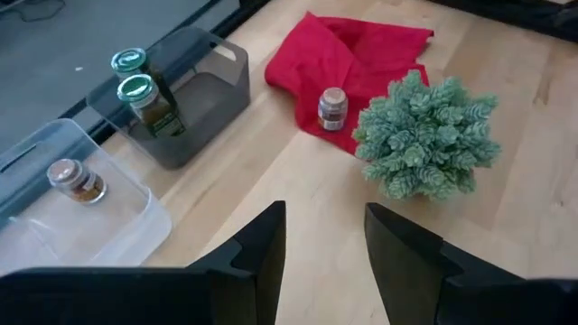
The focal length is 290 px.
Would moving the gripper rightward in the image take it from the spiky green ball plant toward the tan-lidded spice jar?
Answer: no
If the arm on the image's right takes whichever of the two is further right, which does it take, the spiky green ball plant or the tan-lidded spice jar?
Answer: the spiky green ball plant
